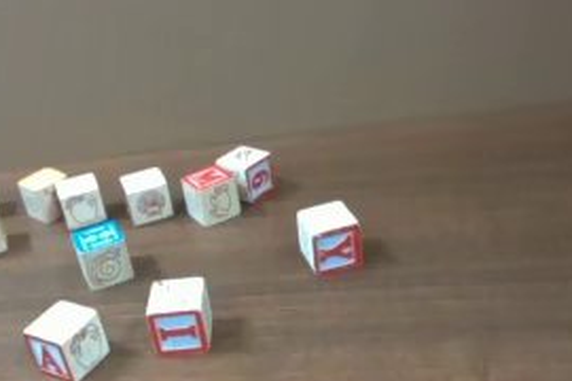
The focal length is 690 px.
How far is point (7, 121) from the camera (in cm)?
61.7
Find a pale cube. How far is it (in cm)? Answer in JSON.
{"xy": [327, 225], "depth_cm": 40.2}
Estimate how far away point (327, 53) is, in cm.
55.4
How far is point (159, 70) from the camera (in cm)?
57.7
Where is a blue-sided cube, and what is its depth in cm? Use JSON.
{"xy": [100, 242], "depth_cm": 43.2}
